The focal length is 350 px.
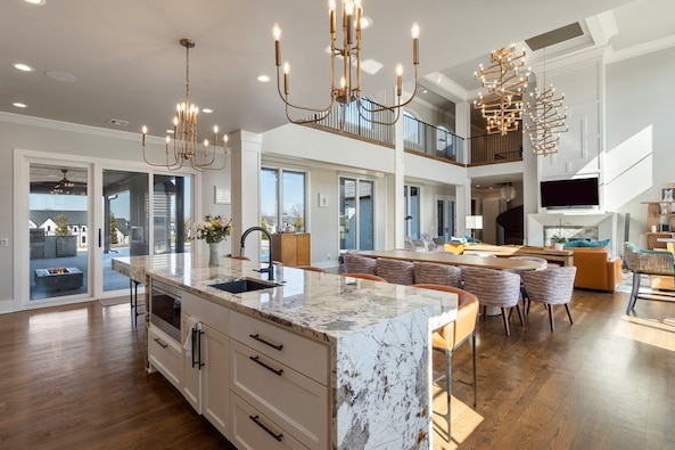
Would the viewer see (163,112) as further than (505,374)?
Yes

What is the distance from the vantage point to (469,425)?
2.15 m

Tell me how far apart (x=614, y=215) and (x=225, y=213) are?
28.4ft

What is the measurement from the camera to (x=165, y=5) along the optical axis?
2318 mm

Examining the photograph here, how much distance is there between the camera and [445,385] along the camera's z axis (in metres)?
2.66

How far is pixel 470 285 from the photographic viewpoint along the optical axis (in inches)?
154

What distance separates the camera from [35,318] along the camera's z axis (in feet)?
14.1

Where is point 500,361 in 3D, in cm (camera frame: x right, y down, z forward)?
(141, 118, 310)

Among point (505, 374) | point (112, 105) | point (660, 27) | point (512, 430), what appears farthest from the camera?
point (660, 27)

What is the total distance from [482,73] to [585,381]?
3.99 meters

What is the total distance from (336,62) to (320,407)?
2925 mm

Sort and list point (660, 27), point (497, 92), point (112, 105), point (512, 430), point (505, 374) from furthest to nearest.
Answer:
point (660, 27), point (497, 92), point (112, 105), point (505, 374), point (512, 430)

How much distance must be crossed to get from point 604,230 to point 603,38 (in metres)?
4.28

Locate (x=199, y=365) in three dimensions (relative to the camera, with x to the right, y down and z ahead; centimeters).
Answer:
(-79, 81, 201)

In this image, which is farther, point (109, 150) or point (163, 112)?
point (109, 150)

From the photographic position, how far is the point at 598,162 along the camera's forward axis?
27.5ft

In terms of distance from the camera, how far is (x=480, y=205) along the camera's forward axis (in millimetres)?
15966

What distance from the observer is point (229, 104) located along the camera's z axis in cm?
433

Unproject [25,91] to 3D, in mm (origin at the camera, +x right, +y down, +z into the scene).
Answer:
(-3431, -1466, 3741)

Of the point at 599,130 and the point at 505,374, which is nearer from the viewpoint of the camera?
the point at 505,374

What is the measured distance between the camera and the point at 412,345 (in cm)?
152

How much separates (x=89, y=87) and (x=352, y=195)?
6.64 meters

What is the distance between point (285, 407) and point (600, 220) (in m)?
9.55
